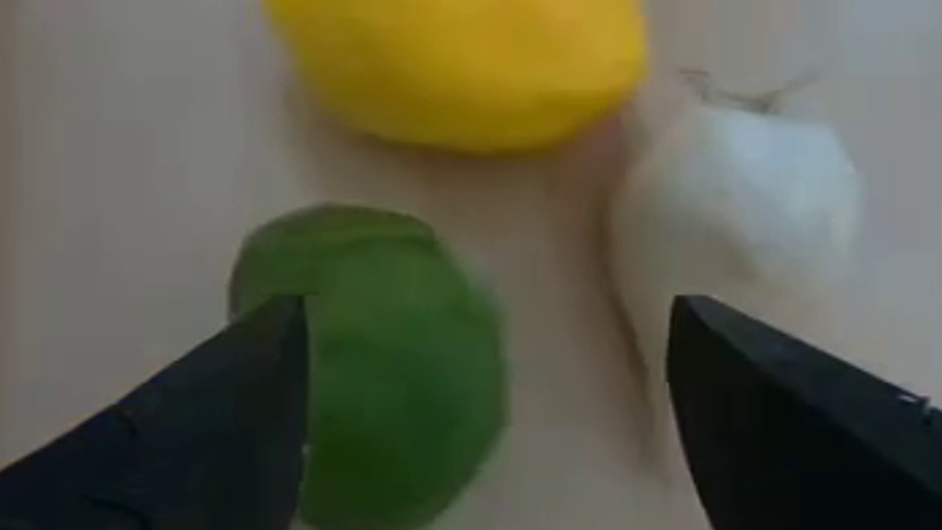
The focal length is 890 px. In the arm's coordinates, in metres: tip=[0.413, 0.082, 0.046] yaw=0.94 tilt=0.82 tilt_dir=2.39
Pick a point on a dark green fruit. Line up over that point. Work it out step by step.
Dark green fruit: at (383, 370)
Spot straight below the gripper: (466, 381)
Offset right in the picture: about -0.013 m
Offset up in the picture: about 0.001 m
Picture right, in the arm's axes = (cos(yaw), sin(yaw)) = (cos(0.94), sin(0.94)) = (0.590, 0.808)
Picture up, in the arm's axes = (-sin(yaw), cos(yaw)) = (-0.808, 0.590)
Move = offset right * picture right + offset up * picture up = -0.013 * (0.590, 0.808) + 0.001 * (-0.808, 0.590) = (-0.008, -0.010) m
Goal = tip + move = (0.413, 0.082) + (-0.008, -0.010) = (0.405, 0.072) m
Length of the move = sqrt((-0.008)^2 + (-0.010)^2) = 0.013 m
Lined up to begin with (within 0.02 m)? 0.013 < 0.02, so yes
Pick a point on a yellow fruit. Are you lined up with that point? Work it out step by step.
Yellow fruit: at (462, 12)
Spot straight below the gripper: (466, 381)
Offset right in the picture: about -0.002 m
Offset up in the picture: about 0.057 m
Picture right, in the arm's axes = (cos(yaw), sin(yaw)) = (cos(0.94), sin(0.94)) = (0.590, 0.808)
Picture up, in the arm's axes = (-sin(yaw), cos(yaw)) = (-0.808, 0.590)
Move = offset right * picture right + offset up * picture up = -0.002 * (0.590, 0.808) + 0.057 * (-0.808, 0.590) = (-0.047, 0.032) m
Goal = tip + move = (0.413, 0.082) + (-0.047, 0.032) = (0.366, 0.114) m
Length of the move = sqrt((-0.047)^2 + 0.032^2) = 0.057 m
Lined up (within 0.02 m)? 0.057 >= 0.02, so no
